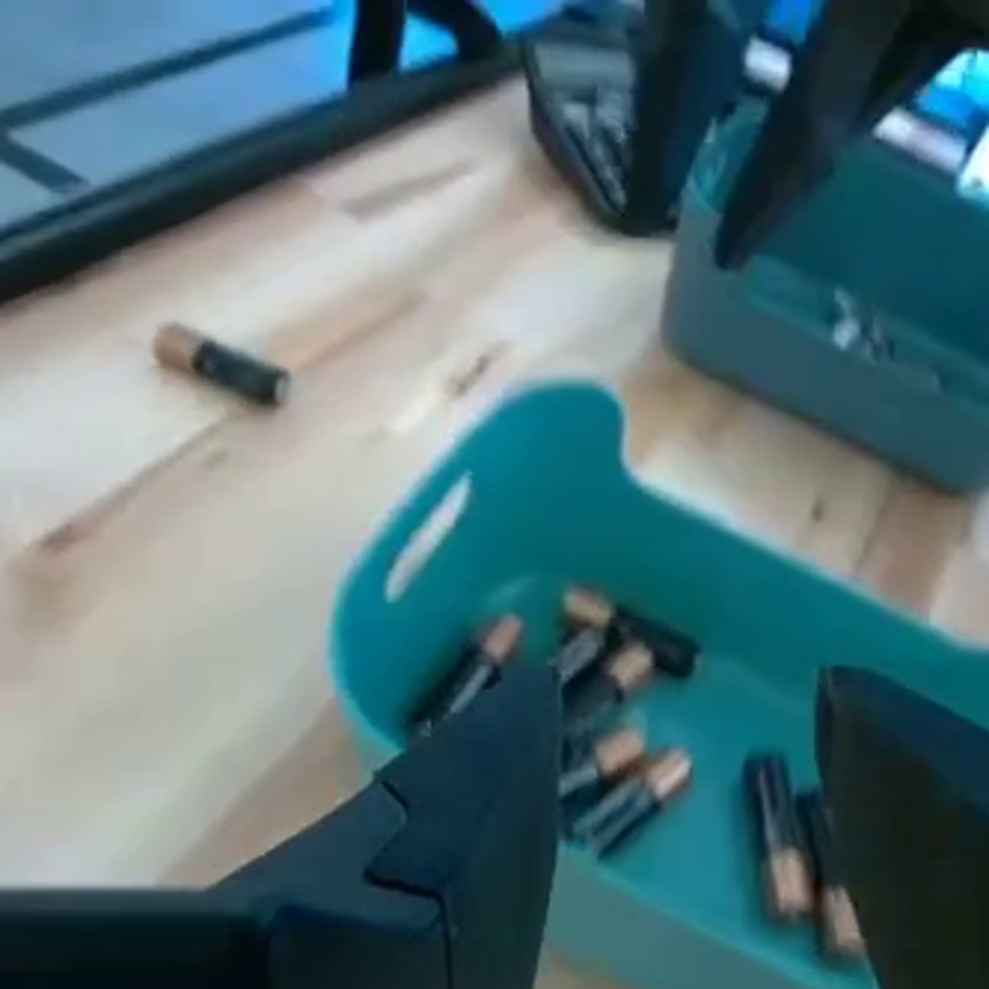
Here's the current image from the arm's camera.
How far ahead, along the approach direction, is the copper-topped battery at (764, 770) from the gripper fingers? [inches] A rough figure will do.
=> About 6 inches.
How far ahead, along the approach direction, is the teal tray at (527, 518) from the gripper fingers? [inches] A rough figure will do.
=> About 8 inches.
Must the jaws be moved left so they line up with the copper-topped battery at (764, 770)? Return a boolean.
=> False
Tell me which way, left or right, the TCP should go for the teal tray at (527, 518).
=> Left.
